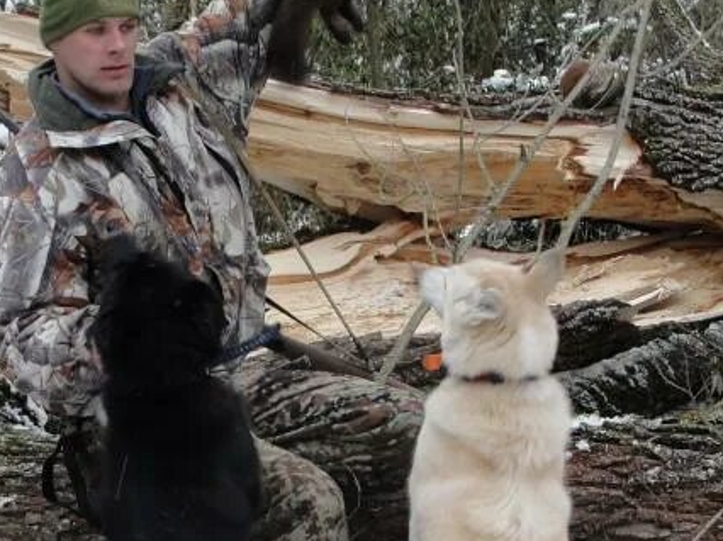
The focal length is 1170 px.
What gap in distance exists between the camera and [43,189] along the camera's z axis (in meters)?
3.09

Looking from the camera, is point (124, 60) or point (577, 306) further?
point (577, 306)

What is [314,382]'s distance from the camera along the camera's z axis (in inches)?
141

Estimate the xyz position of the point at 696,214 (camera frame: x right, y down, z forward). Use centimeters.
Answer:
(147, -24, 544)

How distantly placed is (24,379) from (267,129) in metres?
2.48

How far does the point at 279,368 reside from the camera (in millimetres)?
3662

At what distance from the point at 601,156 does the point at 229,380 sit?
103 inches

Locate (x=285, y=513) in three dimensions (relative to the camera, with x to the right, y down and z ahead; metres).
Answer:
(-0.20, 0.64, 3.07)

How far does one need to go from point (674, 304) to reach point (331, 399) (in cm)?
224

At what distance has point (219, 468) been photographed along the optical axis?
276cm

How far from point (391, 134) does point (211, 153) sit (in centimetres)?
193

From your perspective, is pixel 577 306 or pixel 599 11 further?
pixel 599 11

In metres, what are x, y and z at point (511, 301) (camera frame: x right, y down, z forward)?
(0.35, 0.08, 2.85)

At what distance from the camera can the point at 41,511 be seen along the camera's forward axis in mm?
3369

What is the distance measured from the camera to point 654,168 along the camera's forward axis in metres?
5.30

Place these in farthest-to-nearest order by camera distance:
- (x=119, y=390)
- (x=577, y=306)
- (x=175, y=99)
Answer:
1. (x=577, y=306)
2. (x=175, y=99)
3. (x=119, y=390)

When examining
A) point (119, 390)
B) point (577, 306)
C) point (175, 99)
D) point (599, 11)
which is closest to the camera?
point (119, 390)

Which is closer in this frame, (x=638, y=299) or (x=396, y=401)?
(x=396, y=401)

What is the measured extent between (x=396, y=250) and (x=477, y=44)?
382cm

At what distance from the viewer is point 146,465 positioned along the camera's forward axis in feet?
8.96

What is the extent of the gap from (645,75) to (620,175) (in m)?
0.55

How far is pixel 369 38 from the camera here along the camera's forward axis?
813 centimetres

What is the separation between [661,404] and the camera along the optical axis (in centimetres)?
479
